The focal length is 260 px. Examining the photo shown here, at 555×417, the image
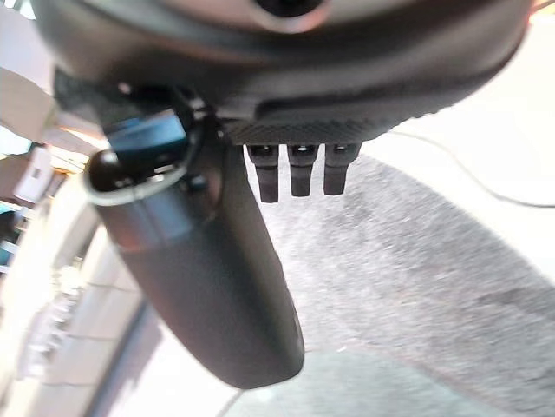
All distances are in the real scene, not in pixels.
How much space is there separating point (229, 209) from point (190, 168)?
1.4cm

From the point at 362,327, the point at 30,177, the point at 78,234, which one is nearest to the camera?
the point at 362,327

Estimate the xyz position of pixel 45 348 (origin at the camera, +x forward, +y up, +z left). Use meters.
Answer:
(0.827, -0.424, 0.741)

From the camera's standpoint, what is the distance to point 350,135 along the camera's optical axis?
0.215 feet

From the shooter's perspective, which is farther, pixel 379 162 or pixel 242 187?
pixel 379 162

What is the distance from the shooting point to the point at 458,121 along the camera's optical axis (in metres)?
0.48

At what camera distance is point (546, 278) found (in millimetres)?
336

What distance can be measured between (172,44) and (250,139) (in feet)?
0.09

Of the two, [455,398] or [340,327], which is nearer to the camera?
[455,398]

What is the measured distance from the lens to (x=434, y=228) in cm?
45.0

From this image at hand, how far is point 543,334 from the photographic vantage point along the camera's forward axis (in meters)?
0.32

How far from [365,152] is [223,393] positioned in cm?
68.0

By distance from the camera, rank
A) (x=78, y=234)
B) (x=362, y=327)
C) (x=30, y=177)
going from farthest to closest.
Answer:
(x=30, y=177) > (x=78, y=234) > (x=362, y=327)

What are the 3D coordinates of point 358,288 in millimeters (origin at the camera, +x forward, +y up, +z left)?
(512, -142, -161)

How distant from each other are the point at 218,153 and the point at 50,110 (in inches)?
75.11

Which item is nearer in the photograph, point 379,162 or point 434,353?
point 434,353

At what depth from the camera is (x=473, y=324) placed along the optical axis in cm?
37.5

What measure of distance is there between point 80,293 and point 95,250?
0.14 m

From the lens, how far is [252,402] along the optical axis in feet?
1.97

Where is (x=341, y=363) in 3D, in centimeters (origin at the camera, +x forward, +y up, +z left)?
(49.1, -27.7, -12.2)

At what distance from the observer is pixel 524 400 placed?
1.034 ft

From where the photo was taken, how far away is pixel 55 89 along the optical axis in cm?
5.1

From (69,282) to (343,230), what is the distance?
0.90 meters
